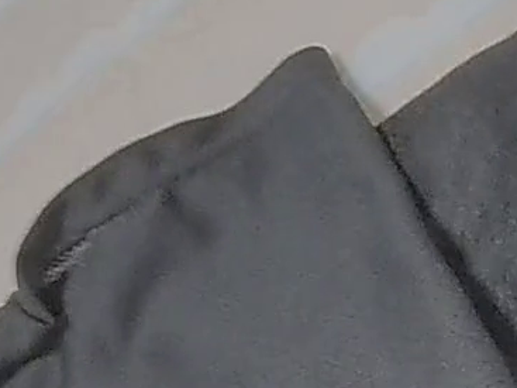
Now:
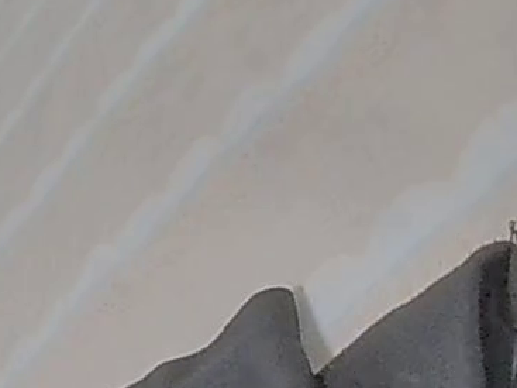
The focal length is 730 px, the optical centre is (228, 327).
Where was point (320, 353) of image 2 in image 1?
[377, 109]
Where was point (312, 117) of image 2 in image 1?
out of view
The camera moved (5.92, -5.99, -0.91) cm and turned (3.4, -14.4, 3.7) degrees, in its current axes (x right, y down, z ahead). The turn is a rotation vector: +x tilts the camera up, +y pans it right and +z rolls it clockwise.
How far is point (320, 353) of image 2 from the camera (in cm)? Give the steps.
In image 1: (377, 109)
Lens distortion: too large to triangulate
Depth ≈ 18.3 cm
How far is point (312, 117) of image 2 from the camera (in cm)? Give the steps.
In image 1: out of view, so can't triangulate
Depth ≈ 20.8 cm
